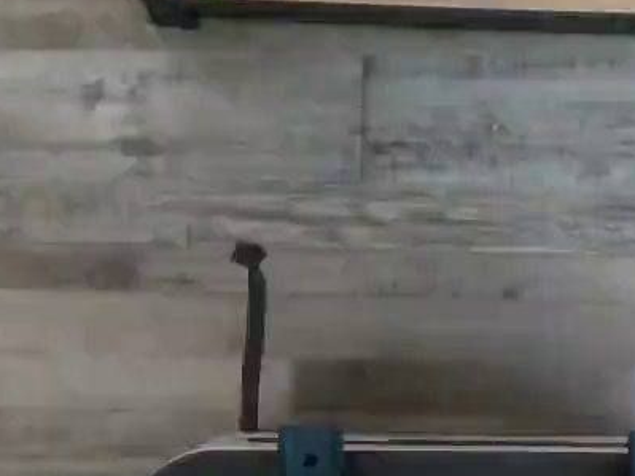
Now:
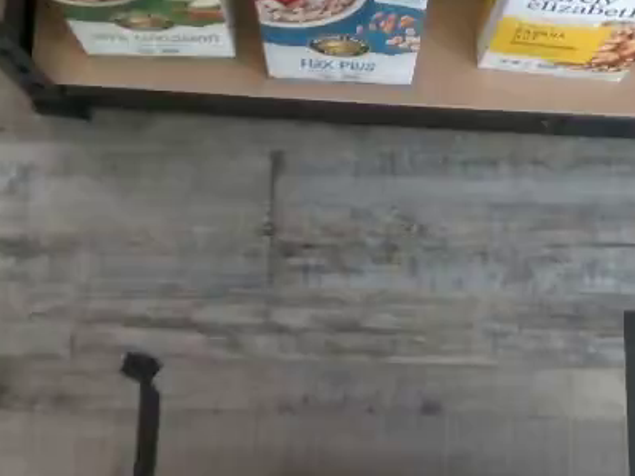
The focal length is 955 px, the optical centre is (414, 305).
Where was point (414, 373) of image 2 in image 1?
[494, 261]
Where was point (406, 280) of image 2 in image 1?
[487, 176]
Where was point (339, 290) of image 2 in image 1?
[425, 185]
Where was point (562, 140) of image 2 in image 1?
out of view
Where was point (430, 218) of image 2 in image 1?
[510, 117]
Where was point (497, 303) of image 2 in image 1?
[572, 196]
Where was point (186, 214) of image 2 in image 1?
[287, 115]
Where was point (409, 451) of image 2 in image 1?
[489, 332]
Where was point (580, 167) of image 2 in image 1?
out of view
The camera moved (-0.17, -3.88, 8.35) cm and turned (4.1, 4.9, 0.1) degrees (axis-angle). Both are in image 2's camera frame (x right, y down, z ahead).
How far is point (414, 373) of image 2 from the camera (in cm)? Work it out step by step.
In image 1: (494, 261)
Lens distortion: small
Without the rotation = (494, 261) rotated by (-4.1, -4.9, -0.1) degrees = (412, 329)
Parallax in y = 329 − 373 = -44 px
Pixels from centre = 329 − 305 = 24 px
Depth = (focal length × move down − pixels from centre × move ahead) ÷ parallax = (955 × (-3.88) − 24 × 8.35) ÷ (-44) = (-3705.4 − 200.4) ÷ (-44) = -3905.8 ÷ (-44) = 88.8 cm
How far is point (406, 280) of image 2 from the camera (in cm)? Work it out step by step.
In image 1: (487, 176)
Lens distortion: small
Without the rotation = (487, 176) rotated by (-4.1, -4.9, -0.1) degrees = (405, 245)
Parallax in y = 245 − 280 = -35 px
Pixels from centre = 245 − 305 = -60 px
Depth = (focal length × move down − pixels from centre × move ahead) ÷ parallax = (955 × (-3.88) − (-60) × 8.35) ÷ (-35) = (-3705.4 − (-501)) ÷ (-35) = -3204.4 ÷ (-35) = 91.6 cm
